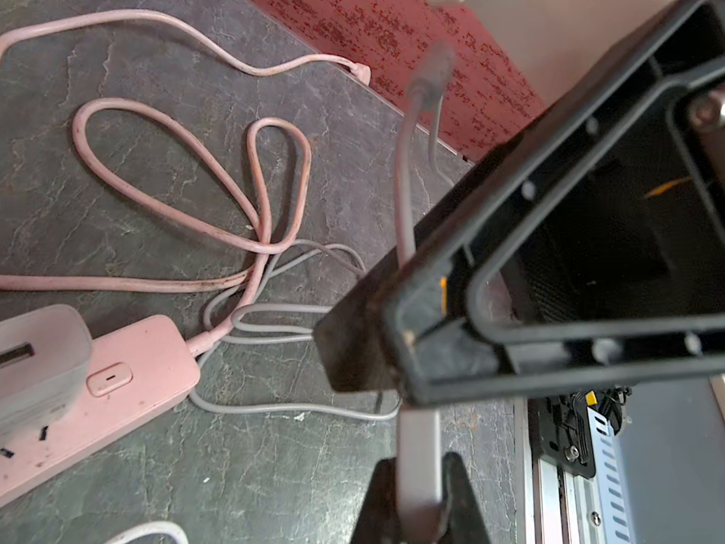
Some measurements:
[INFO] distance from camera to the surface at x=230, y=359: 0.300 metres
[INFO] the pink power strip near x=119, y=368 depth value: 0.240 metres
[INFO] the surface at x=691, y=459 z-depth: 0.488 metres
